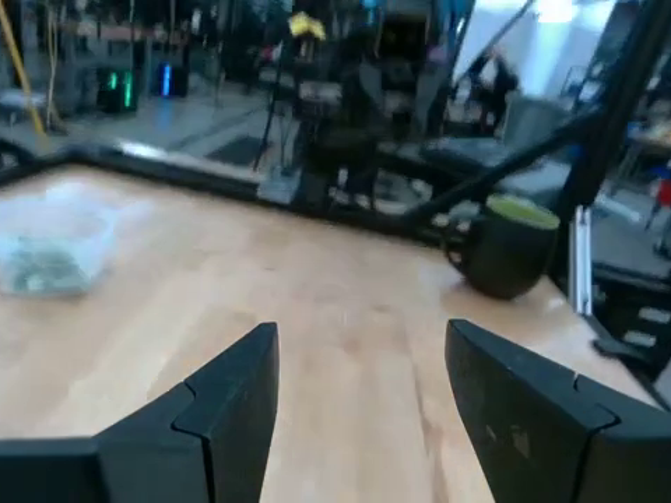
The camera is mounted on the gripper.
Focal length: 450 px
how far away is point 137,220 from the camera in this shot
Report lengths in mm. Depth: 522 millimeters.
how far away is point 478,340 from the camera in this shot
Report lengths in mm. Depth: 92 millimeters.
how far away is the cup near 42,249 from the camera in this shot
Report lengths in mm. Depth: 330 millimeters.
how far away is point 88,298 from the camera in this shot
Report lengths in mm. Depth: 366 millimeters.
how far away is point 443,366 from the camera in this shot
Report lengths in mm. Depth: 392 millimeters.
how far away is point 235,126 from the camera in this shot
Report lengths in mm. Depth: 4580 millimeters.
